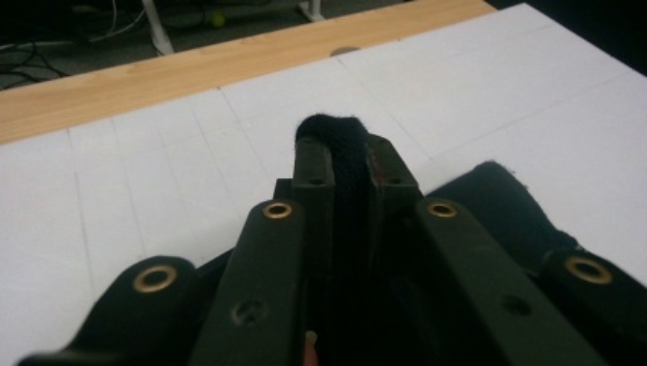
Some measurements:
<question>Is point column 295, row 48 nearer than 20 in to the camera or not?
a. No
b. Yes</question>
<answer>b.</answer>
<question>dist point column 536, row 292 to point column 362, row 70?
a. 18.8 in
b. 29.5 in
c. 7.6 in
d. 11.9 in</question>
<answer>d.</answer>
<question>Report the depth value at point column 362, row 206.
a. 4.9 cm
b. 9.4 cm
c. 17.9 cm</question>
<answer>b.</answer>
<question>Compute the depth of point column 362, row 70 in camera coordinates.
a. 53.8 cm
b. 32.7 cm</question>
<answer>b.</answer>
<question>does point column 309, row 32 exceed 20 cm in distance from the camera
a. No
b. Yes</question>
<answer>b.</answer>
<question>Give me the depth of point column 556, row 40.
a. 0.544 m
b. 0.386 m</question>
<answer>b.</answer>
